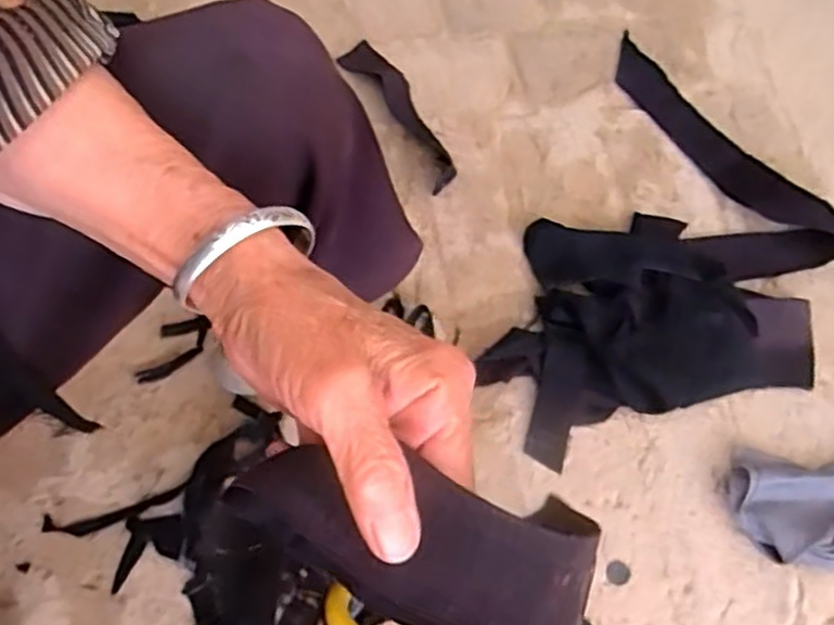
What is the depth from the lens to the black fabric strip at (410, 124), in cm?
89.4
